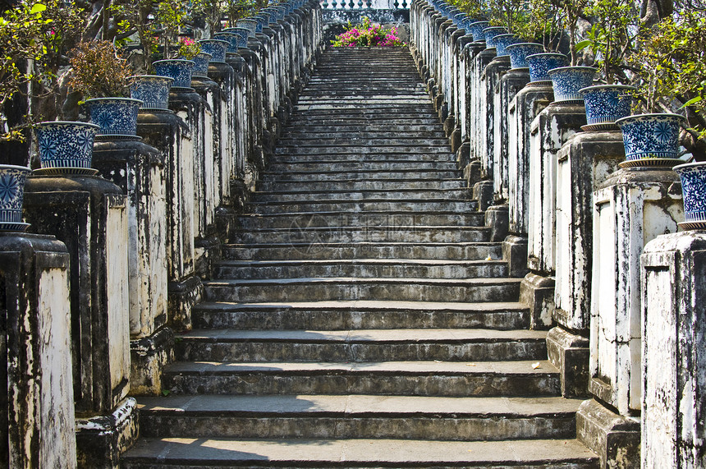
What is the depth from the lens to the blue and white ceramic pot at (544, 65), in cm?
578.5
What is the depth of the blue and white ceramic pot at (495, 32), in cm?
820.3
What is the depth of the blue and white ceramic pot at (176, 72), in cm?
604.7
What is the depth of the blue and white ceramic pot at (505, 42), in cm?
741.4
